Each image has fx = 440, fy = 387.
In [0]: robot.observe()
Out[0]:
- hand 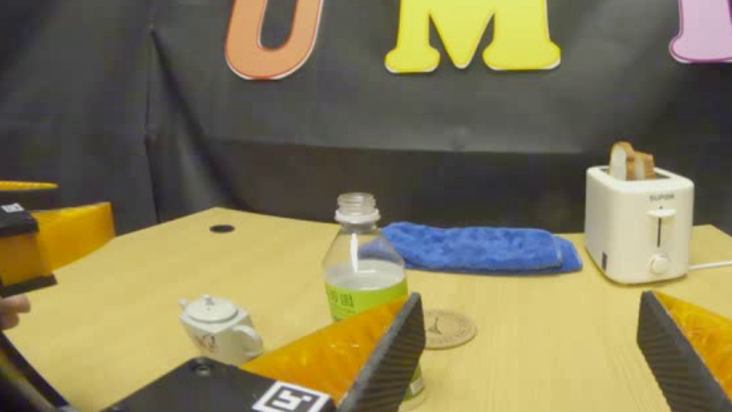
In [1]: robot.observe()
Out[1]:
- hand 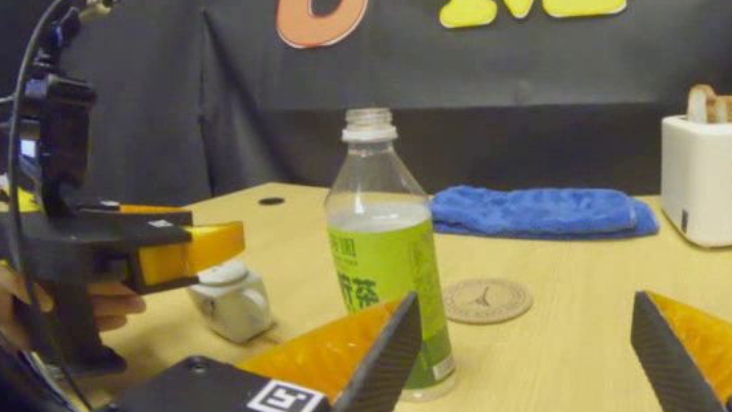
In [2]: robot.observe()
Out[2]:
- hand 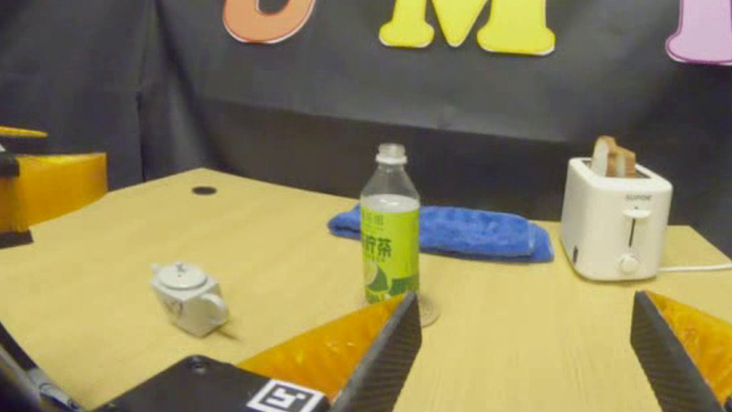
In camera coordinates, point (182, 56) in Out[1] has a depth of 118.0 cm.
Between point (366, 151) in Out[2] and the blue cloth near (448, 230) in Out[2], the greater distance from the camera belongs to point (366, 151) in Out[2].
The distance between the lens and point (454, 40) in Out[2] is 73.4 cm.
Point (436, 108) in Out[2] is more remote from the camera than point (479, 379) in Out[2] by 41.9 cm.
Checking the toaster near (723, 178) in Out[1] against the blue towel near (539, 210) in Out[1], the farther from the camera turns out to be the blue towel.
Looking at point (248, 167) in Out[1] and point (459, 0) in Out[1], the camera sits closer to point (459, 0) in Out[1].
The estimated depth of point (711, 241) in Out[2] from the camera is 61.4 cm.
